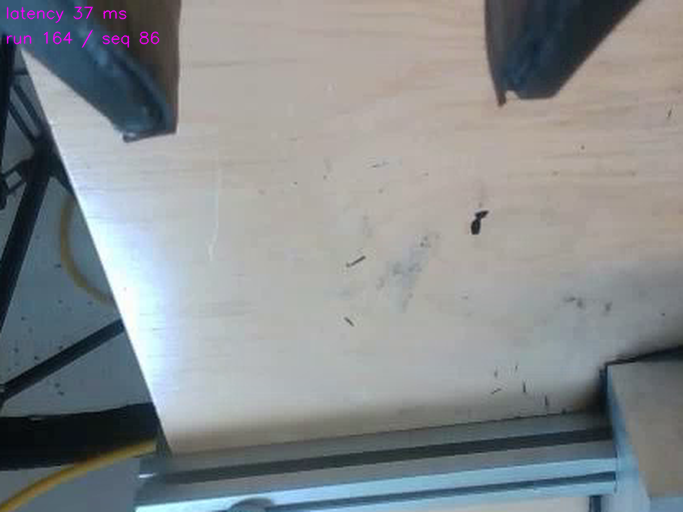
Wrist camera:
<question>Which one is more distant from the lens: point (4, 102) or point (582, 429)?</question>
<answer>point (4, 102)</answer>
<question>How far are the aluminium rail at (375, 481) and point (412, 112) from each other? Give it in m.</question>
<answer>0.194</answer>
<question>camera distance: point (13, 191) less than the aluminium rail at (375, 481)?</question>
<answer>No</answer>
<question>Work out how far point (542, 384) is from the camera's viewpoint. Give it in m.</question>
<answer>0.491</answer>
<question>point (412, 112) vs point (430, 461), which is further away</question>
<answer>point (430, 461)</answer>
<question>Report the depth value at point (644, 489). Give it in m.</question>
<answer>0.428</answer>
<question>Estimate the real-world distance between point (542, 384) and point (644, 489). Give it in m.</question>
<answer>0.079</answer>
